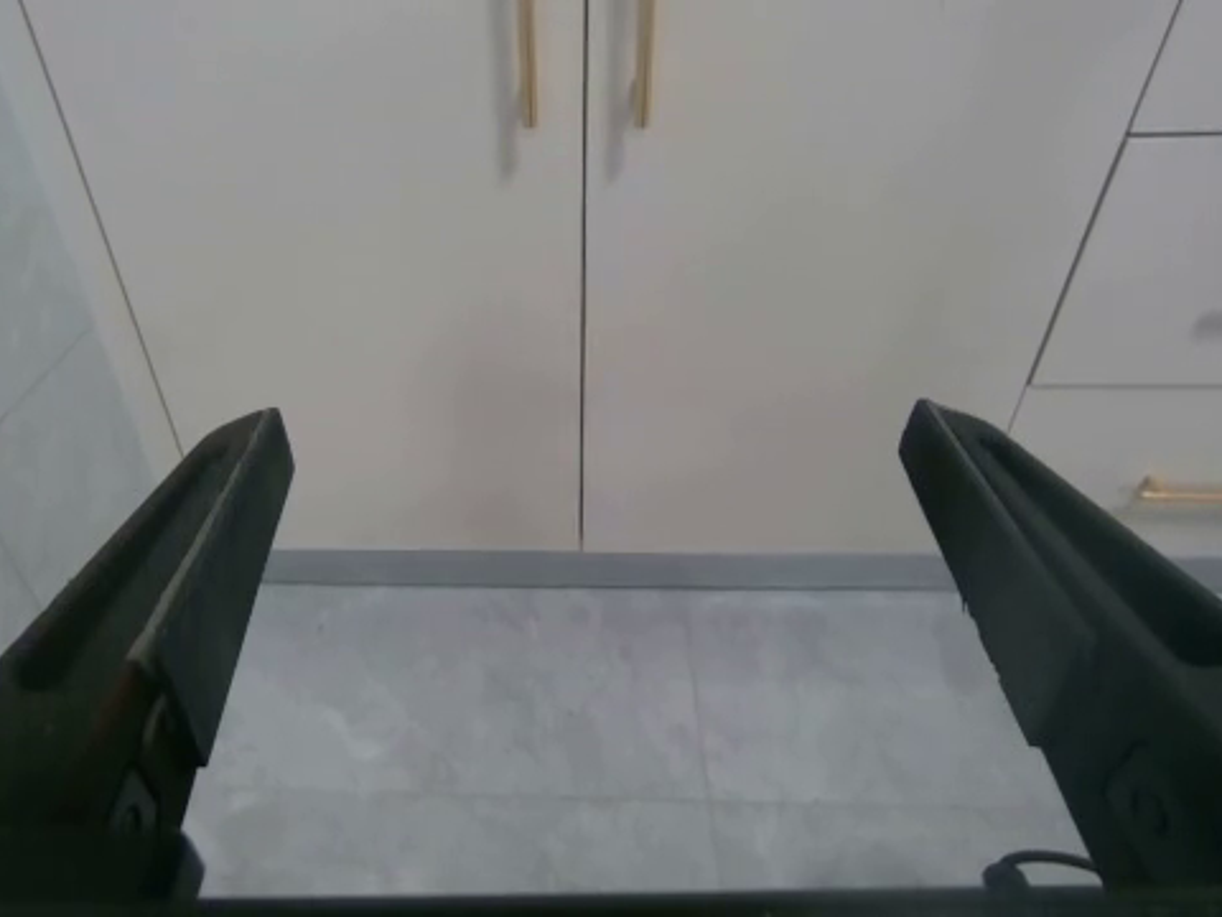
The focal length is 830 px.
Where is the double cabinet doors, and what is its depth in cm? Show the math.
Pixel: (388, 304)
Edges: (123, 276), (1065, 276)
Size in the image = 1065 - 123 = 942 px
Physical size ≈ 81.6 cm
Distance = focal length · physical size / size in the image = 830 · 81.6 / 942 = 71.9 cm
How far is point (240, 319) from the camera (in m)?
0.758
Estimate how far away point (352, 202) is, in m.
0.680
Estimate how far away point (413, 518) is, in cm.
91.4
